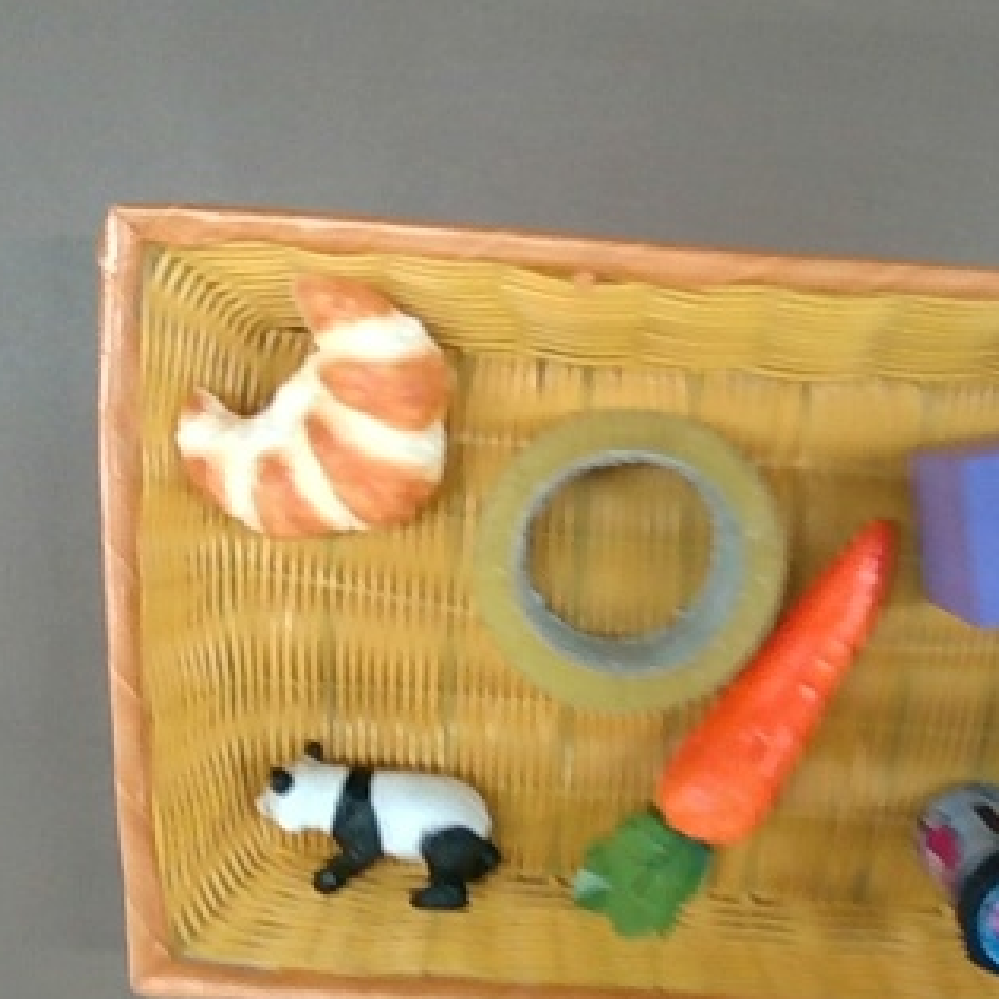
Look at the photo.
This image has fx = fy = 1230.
If a claw at its widest opening fit the tape located at [648, 670] with no room to spare, could it pick up the basket located at [252, 645]? no
Which would need a smaller patch of clear table to be put down, the tape located at [648, 670] or the basket located at [252, 645]? the tape
With pixel x increasing to the right, is the basket located at [252, 645]'s x-coordinate minus the image centre's x negative or positive? negative
